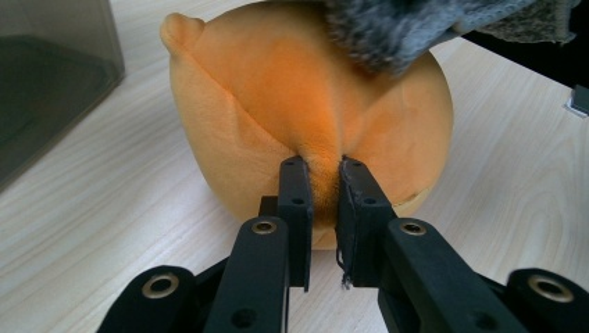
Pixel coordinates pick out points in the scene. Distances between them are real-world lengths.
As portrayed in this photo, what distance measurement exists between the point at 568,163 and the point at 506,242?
11.4 centimetres

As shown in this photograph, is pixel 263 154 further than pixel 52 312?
No

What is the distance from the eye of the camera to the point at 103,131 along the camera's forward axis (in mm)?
208

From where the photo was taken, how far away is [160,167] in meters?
0.20

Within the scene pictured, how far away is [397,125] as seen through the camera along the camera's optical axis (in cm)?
11.5

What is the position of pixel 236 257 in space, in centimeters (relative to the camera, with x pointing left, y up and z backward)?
(1.2, -1.8, -6.1)

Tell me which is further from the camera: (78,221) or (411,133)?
(78,221)

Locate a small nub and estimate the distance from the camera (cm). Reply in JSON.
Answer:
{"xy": [181, 31], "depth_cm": 10.8}

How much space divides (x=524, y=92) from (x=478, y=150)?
117mm

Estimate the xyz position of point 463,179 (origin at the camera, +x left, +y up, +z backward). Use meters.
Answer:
(-0.124, -0.010, -0.220)

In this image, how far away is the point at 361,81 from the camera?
0.10 meters

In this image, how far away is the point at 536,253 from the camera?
191mm

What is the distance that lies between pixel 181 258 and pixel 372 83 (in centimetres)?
13.2

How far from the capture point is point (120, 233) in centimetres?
16.7

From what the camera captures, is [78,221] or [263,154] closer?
[263,154]

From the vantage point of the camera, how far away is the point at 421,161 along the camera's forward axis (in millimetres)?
125

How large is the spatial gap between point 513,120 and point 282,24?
0.25 meters

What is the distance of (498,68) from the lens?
318 millimetres
